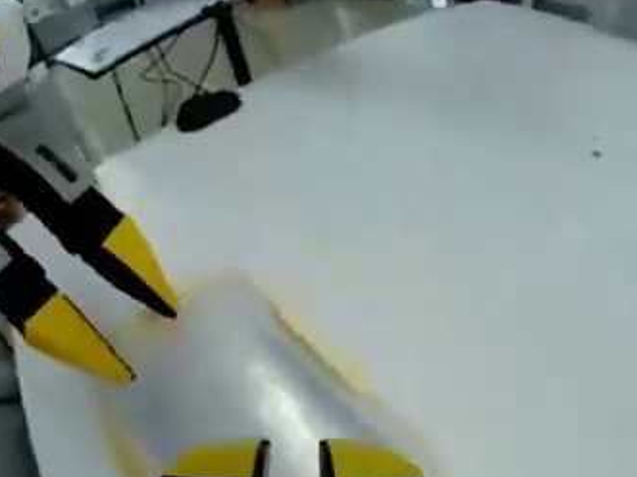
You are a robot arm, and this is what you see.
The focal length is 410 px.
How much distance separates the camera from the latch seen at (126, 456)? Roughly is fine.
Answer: Approx. 0.22 m
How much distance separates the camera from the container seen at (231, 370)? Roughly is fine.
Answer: Approx. 0.26 m
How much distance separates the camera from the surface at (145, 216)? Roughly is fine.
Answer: Approx. 0.41 m
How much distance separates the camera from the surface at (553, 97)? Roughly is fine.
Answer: Approx. 0.46 m
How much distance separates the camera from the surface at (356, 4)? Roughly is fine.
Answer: Approx. 3.95 m
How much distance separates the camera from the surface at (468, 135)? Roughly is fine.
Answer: Approx. 0.41 m
